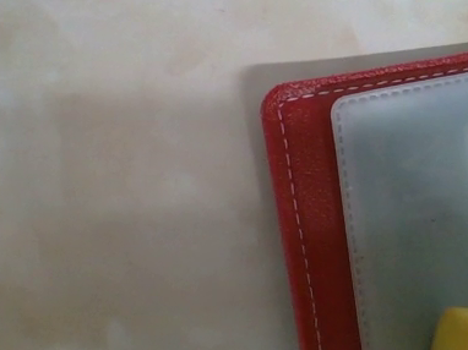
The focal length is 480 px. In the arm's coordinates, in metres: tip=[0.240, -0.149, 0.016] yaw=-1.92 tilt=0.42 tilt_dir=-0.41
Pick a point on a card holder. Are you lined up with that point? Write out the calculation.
Card holder: at (310, 261)
Where the gripper would land: (194, 314)
Gap right in the image ≈ 0.023 m
Gap up in the image ≈ 0.012 m
Image right, in the arm's axes = (cos(yaw), sin(yaw)) = (cos(-1.92), sin(-1.92)) = (-0.342, -0.940)
Image up, in the arm's axes = (-sin(yaw), cos(yaw)) = (0.940, -0.342)
Move = gap right × image right + gap up × image up = 0.023 × (-0.342, -0.940) + 0.012 × (0.940, -0.342) = (0.003, -0.026) m
Goal = tip + move = (0.240, -0.149) + (0.003, -0.026) = (0.243, -0.175) m
Length of the move = √(0.003² + (-0.026)²) = 0.026 m
Lined up (within 0.02 m)? 0.026 ≥ 0.02, so no
